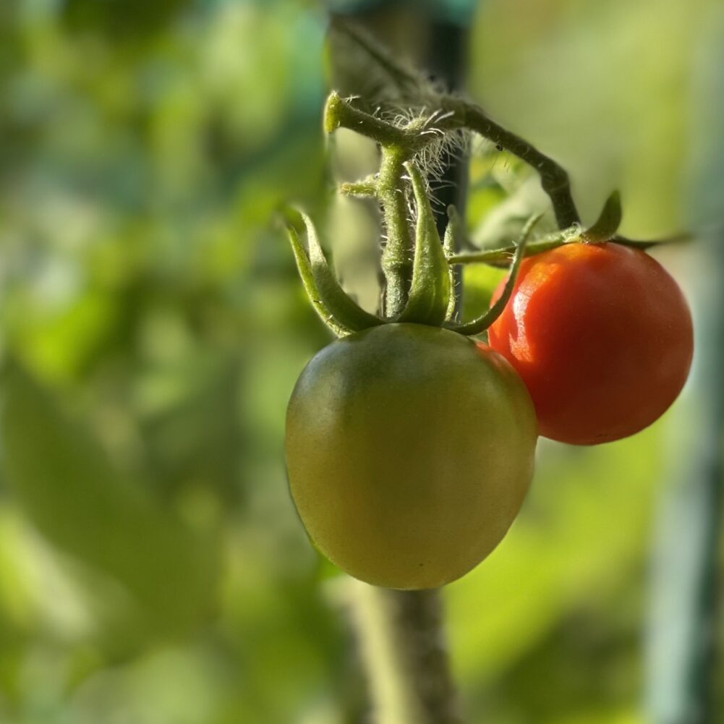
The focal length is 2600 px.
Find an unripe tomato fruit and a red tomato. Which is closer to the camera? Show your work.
Unripe tomato fruit: pixel (407, 453), depth ≈ 24.0 cm
Red tomato: pixel (596, 341), depth ≈ 26.9 cm
Depths: 24.0 < 26.9
Closer: unripe tomato fruit
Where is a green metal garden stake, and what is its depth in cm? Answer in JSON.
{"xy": [678, 668], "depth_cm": 59.8}
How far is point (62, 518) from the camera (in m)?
0.526
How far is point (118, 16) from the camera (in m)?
0.765
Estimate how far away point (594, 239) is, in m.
0.271
